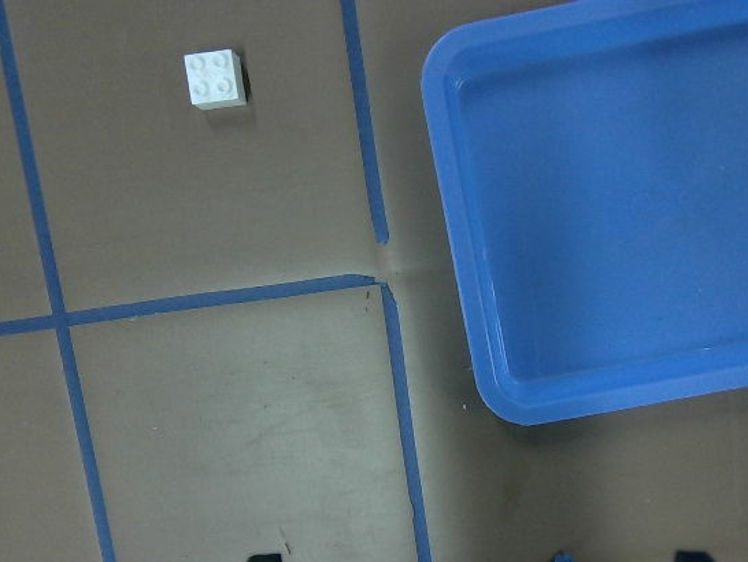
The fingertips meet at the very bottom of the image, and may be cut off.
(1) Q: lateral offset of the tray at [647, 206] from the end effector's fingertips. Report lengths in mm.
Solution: 136 mm right
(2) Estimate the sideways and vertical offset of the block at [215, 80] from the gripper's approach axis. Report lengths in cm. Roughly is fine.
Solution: 16 cm left and 19 cm up
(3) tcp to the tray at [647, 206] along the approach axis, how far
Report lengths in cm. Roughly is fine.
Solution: 30 cm
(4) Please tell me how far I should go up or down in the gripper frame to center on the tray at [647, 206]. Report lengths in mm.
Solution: 112 mm up
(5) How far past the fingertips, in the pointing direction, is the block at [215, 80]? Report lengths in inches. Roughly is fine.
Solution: 11 in
